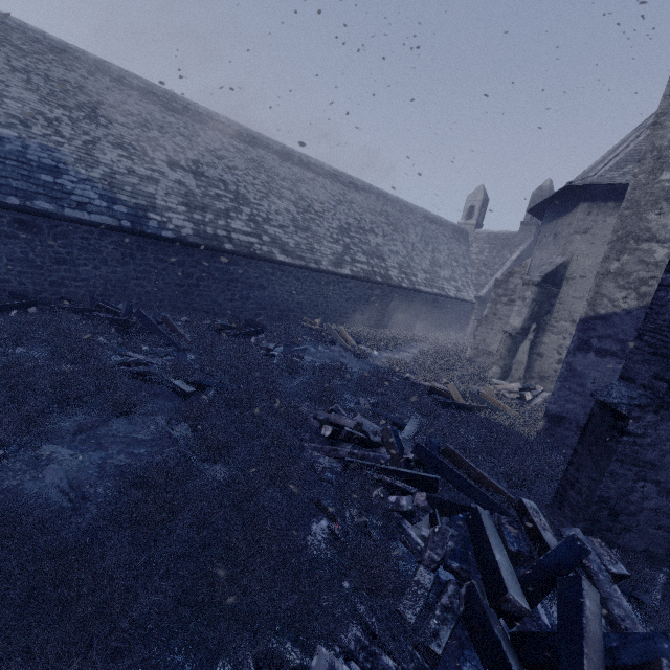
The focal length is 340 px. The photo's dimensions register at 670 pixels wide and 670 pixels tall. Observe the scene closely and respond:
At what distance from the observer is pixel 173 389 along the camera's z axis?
6.66m

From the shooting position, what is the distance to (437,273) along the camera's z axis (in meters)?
21.9

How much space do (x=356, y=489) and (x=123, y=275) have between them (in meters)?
10.00

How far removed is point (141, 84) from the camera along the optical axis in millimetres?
14305

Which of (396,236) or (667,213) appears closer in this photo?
(667,213)

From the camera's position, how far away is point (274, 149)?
18.4 m

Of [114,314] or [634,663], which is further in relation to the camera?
[114,314]

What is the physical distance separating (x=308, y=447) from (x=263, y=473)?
125 centimetres

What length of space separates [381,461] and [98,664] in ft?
12.0

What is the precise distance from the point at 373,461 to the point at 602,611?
9.30ft

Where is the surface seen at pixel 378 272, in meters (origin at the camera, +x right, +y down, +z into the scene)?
(2.27, -3.26, 17.52)

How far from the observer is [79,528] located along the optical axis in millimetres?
3088

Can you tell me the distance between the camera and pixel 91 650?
221cm

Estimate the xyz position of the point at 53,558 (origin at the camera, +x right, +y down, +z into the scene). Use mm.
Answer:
(-2258, 1796, 2691)

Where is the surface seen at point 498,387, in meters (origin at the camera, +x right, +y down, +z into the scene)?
(5.17, 1.67, 10.57)

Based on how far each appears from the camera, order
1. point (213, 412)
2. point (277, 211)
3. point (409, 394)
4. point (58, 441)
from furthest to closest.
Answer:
point (277, 211) > point (409, 394) > point (213, 412) > point (58, 441)

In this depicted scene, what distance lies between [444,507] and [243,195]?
1395cm

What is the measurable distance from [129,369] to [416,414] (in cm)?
622

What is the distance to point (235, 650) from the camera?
2385mm

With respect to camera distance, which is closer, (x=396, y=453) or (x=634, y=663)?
(x=634, y=663)

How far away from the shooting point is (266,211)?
48.2 ft

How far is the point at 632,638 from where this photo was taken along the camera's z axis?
2.84 meters

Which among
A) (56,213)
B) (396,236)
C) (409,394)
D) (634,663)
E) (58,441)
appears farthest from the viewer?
(396,236)
